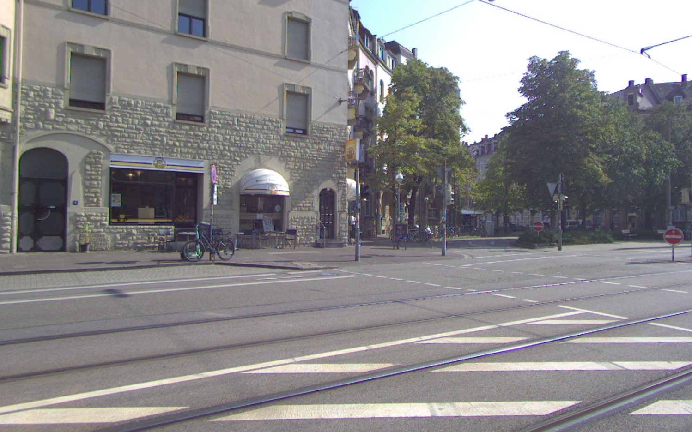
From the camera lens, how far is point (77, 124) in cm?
1625

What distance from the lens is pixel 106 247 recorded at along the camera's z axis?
16746mm

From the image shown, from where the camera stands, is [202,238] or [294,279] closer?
[294,279]

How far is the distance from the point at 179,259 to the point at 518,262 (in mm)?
11376

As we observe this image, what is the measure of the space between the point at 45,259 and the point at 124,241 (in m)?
3.80

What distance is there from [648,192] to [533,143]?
1757 centimetres

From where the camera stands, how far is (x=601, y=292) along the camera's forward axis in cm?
911

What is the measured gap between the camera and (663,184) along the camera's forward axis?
3924cm

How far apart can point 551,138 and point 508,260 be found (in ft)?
61.7

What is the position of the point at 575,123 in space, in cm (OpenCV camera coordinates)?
(1651, -647, 3328)

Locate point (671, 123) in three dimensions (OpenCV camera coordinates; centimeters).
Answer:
(3050, -835, 4363)

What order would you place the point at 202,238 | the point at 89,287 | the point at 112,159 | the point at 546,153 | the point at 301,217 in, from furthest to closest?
the point at 546,153, the point at 301,217, the point at 112,159, the point at 202,238, the point at 89,287

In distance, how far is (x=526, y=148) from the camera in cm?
3560

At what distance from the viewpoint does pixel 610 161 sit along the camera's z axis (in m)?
34.9

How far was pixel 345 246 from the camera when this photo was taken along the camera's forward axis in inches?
831

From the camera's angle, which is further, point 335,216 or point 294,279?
point 335,216

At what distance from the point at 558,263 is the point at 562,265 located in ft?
1.95

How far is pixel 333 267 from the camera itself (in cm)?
1491

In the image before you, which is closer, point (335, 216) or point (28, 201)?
point (28, 201)

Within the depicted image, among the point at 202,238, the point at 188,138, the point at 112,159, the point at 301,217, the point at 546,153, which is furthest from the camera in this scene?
the point at 546,153

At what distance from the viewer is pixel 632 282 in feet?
35.7

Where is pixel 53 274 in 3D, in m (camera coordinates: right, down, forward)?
(-7.77, 1.50, 11.82)

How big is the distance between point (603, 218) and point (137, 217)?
65.4 m
